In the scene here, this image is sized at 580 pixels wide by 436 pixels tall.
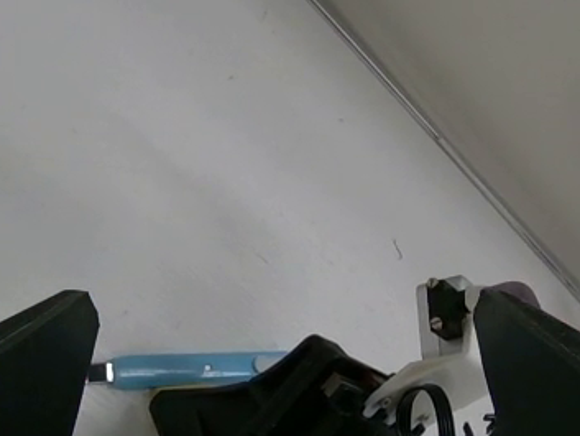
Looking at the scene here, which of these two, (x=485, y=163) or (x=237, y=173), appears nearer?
(x=237, y=173)

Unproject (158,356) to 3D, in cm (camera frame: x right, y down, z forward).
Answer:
(-7.4, 7.8, 36.3)

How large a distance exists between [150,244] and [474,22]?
40.6 cm

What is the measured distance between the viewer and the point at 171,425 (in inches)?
12.75

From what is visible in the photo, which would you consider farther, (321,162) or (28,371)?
(321,162)

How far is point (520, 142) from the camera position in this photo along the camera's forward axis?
69.6cm

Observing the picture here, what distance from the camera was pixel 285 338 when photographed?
17.22 inches

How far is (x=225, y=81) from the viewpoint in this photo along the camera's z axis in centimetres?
49.9

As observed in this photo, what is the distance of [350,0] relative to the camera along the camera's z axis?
25.97 inches

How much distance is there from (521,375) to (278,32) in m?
0.497

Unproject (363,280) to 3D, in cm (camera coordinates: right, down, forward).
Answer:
(5.9, 5.0, 51.3)

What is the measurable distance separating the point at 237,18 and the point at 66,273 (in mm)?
280

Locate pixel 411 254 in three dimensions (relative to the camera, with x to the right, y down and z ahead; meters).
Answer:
(0.108, 0.032, 0.569)

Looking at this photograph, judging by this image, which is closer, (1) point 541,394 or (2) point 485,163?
(1) point 541,394

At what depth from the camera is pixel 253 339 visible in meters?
0.420

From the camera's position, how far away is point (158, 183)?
41.9 cm

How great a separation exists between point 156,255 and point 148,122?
0.312 feet

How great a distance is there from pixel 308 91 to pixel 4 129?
0.272 metres

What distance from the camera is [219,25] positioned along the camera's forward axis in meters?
0.521

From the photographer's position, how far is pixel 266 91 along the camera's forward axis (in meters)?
0.527

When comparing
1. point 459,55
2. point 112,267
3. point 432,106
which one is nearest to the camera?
point 112,267

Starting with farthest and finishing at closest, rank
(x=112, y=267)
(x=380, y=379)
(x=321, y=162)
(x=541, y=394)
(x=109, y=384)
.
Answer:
(x=321, y=162) → (x=112, y=267) → (x=109, y=384) → (x=380, y=379) → (x=541, y=394)
